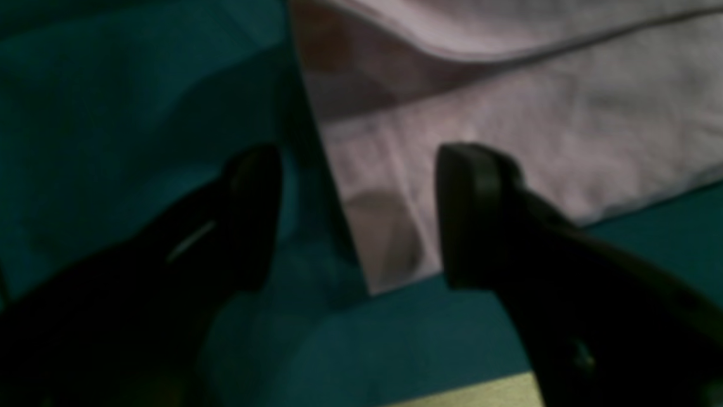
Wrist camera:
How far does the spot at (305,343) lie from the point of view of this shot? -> 0.147 meters.
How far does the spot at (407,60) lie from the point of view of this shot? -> 0.130 meters.
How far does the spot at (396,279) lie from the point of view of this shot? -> 0.133 meters.
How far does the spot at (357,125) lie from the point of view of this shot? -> 0.132 meters.
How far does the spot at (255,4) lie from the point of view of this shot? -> 0.129 meters.
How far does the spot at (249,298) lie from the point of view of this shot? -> 0.143 meters.
